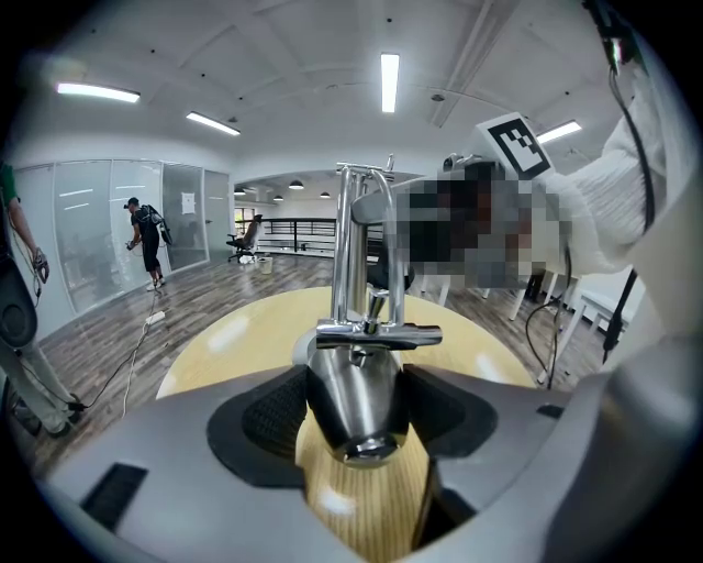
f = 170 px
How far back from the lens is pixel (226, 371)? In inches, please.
Looks like 7.8 inches.

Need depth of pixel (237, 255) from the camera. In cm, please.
360.6 centimetres.

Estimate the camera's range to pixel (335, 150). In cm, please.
It's about 318.5 centimetres away.

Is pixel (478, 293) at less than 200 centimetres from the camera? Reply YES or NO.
NO.

